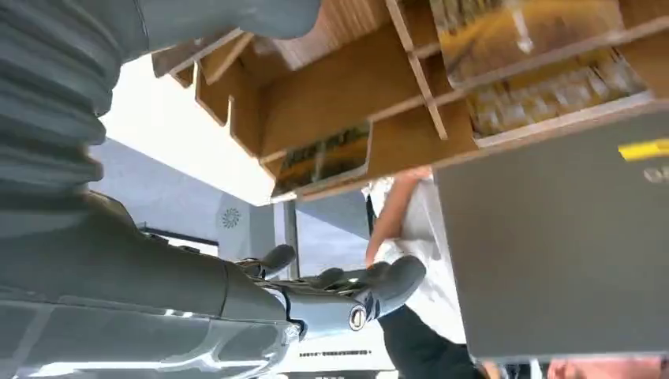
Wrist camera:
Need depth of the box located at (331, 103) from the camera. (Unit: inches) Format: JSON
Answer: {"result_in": 7.3}
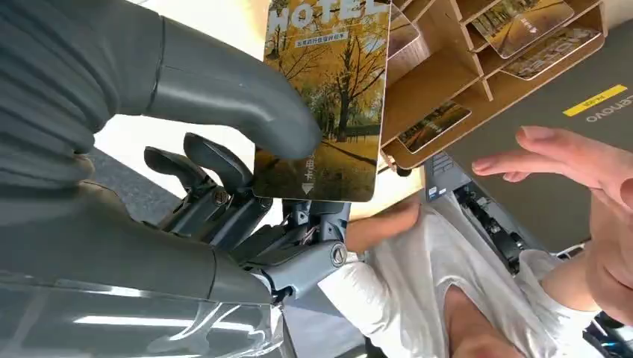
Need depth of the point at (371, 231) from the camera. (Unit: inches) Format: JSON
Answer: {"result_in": 26.2}
